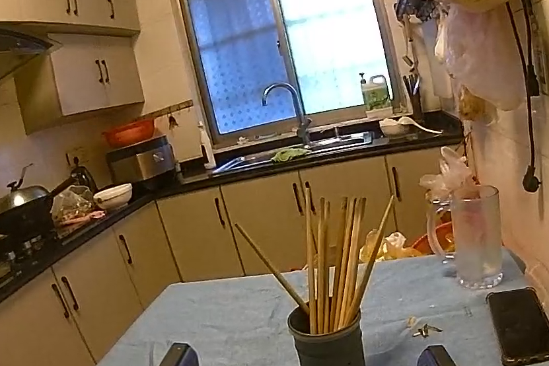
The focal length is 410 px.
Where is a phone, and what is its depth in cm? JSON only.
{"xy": [527, 337], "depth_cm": 44.9}
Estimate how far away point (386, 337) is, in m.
0.541
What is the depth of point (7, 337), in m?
0.950
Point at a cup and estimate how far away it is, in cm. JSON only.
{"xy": [475, 203], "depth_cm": 55.7}
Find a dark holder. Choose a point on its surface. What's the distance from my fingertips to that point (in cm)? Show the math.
Where the fingertips would meet: pixel (307, 354), depth ~ 12.9 cm
Dark holder: pixel (332, 359), depth ~ 42.3 cm
Forward = object depth - fingertip depth = 42.3 - 12.9 = 29.4 cm
Right of the fingertips ~ 2.9 cm
Down from the fingertips ~ 8.8 cm
Straight-line distance = sqrt(forward**2 + right**2 + down**2) = sqrt(29.4**2 + 2.9**2 + 8.8**2) = 30.8 cm
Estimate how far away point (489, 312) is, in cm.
53.6
